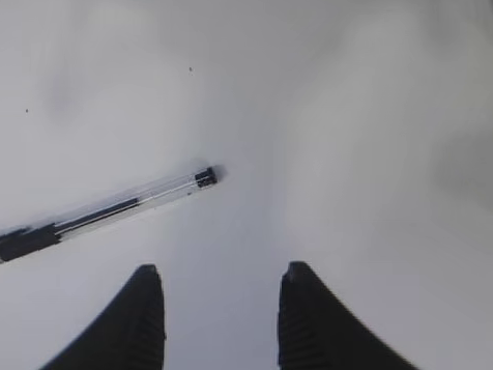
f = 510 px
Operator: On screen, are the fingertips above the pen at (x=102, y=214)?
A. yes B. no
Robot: B.
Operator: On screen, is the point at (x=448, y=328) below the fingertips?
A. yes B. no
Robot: A.
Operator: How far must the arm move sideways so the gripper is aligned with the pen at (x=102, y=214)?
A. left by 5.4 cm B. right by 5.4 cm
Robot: A.
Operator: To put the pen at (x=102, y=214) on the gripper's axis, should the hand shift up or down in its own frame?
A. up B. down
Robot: B.
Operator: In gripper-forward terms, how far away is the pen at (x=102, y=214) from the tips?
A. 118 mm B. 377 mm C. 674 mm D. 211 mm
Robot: A.
